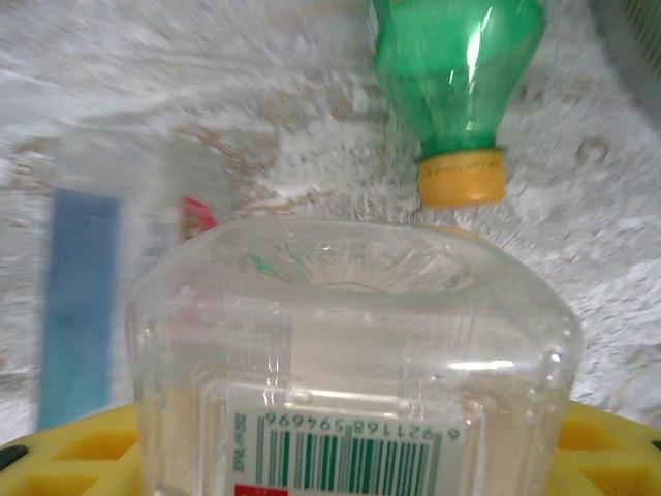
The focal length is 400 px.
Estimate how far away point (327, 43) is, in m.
0.177
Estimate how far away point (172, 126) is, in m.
0.178
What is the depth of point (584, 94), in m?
0.176
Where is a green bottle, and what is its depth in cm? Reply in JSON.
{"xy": [452, 57], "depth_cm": 12.8}
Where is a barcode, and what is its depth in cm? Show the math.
Position in the image: (347, 464)
Edges: (255, 451), (436, 467)
Apparent span = sqrt((436 - 255)^2 + (467 - 451)^2) = 182 px
Real span ≈ 2.5 cm
Depth = focal length * real span / apparent span = 400 * 2.5 / 182 = 5.5 cm
